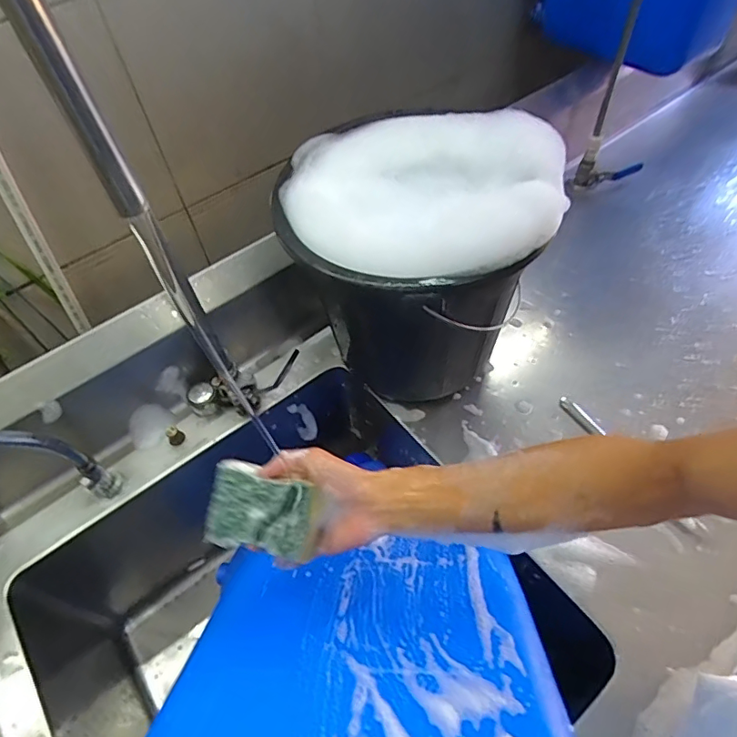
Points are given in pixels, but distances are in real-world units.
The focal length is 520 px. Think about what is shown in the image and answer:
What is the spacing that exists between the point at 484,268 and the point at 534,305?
1.221ft

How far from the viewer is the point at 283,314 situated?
82.8cm

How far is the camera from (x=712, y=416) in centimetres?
68.3

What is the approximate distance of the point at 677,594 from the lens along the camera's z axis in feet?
1.855

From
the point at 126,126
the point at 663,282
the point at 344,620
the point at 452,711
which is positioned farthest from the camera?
the point at 663,282

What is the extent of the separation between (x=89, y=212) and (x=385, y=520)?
0.592 metres

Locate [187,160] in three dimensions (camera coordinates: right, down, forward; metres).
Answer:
(-0.271, -0.312, 0.776)

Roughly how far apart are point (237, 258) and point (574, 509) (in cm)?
49.2

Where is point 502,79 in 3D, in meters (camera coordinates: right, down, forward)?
(0.279, -0.600, 1.077)

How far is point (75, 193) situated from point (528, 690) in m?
0.760

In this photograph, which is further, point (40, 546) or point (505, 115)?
point (40, 546)

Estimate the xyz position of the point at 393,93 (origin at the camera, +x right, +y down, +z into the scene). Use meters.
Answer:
(0.056, -0.616, 1.160)

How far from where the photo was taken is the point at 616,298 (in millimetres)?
811

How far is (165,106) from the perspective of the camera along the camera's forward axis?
0.709 metres

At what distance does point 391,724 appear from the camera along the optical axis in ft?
1.204

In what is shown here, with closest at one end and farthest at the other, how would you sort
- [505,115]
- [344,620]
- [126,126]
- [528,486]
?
[528,486] < [344,620] < [505,115] < [126,126]

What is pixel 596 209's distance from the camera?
0.956 metres

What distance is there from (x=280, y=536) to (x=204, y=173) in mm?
603

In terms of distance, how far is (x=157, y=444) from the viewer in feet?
2.315

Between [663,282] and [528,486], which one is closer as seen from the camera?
[528,486]

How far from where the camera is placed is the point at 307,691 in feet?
1.312

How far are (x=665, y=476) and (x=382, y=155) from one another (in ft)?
1.479

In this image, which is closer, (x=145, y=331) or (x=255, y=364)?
(x=145, y=331)
